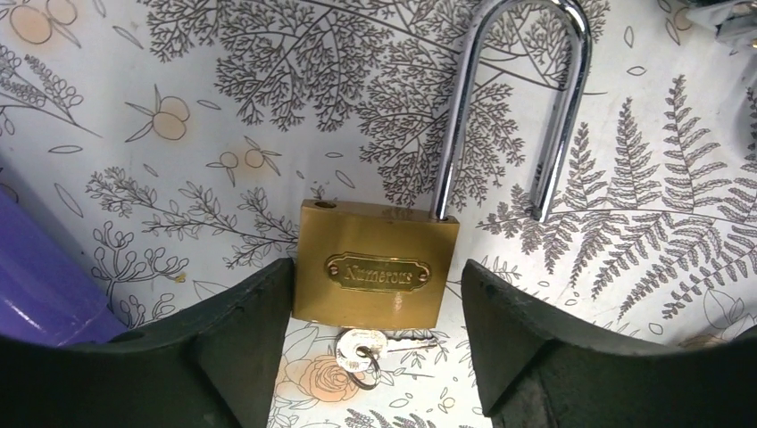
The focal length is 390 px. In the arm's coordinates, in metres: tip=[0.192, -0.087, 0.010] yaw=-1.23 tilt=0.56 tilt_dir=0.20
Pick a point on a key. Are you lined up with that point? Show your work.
Key: pixel (369, 339)
Going straight down, the gripper lands at: (374, 266)
Offset right in the image ≈ -0.002 m
Offset up in the image ≈ -0.036 m
Image right, in the arm's axes = (cos(yaw), sin(yaw)) = (cos(-1.23), sin(-1.23)) = (0.334, -0.942)
Image up, in the arm's axes = (-sin(yaw), cos(yaw)) = (0.942, 0.334)
Move = offset right × image right + offset up × image up = -0.002 × (0.334, -0.942) + (-0.036) × (0.942, 0.334) = (-0.035, -0.010) m
New position = tip + move = (0.192, -0.087) + (-0.035, -0.010) = (0.157, -0.097) m
Length of the move = √((-0.035)² + (-0.010)²) = 0.036 m
Lined up (within 0.02 m)? 0.036 ≥ 0.02, so no
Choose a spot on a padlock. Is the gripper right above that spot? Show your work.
Padlock: pixel (374, 249)
Going straight down, the gripper lands at: (374, 266)
Offset right in the image ≈ -0.001 m
Offset up in the image ≈ 0.012 m
Image right, in the arm's axes = (cos(yaw), sin(yaw)) = (cos(-1.23), sin(-1.23)) = (0.334, -0.942)
Image up, in the arm's axes = (-sin(yaw), cos(yaw)) = (0.942, 0.334)
Move = offset right × image right + offset up × image up = -0.001 × (0.334, -0.942) + 0.012 × (0.942, 0.334) = (0.011, 0.005) m
New position = tip + move = (0.192, -0.087) + (0.011, 0.005) = (0.203, -0.082) m
Length of the move = √(0.011² + 0.005²) = 0.012 m
Lined up (within 0.02 m)? 0.012 < 0.02, so yes
